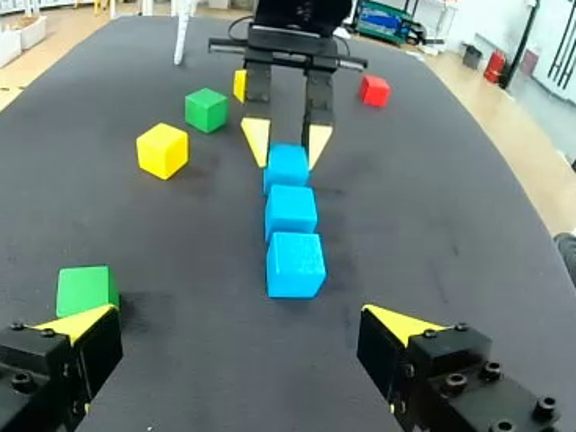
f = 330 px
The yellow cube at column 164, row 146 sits 24.8 cm from the camera.
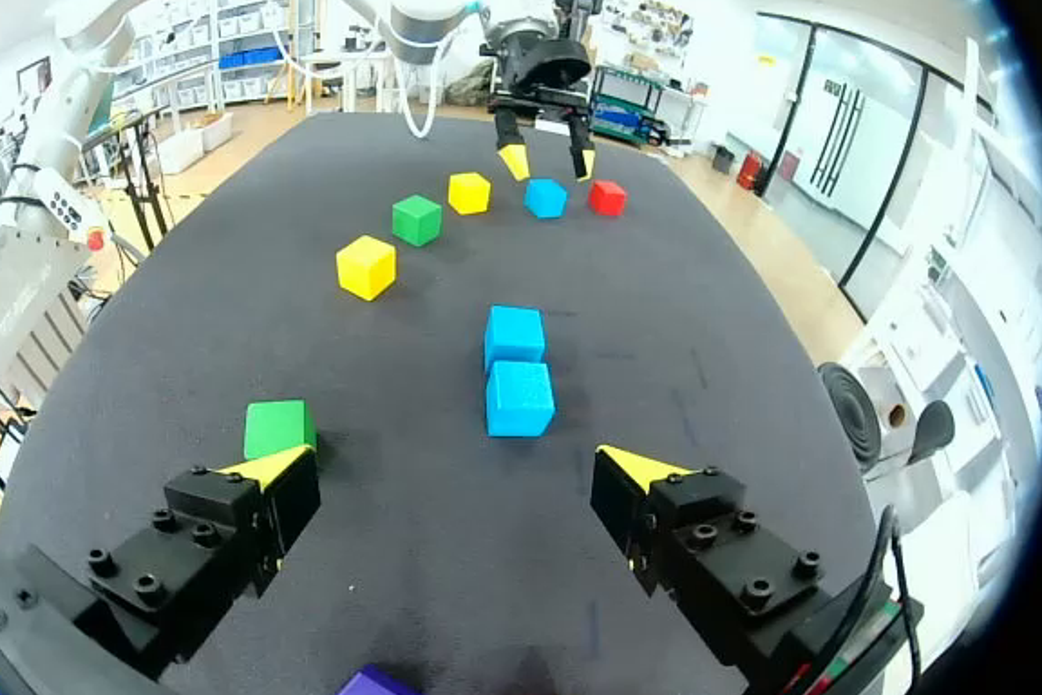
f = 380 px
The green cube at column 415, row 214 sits 30.1 cm from the camera.
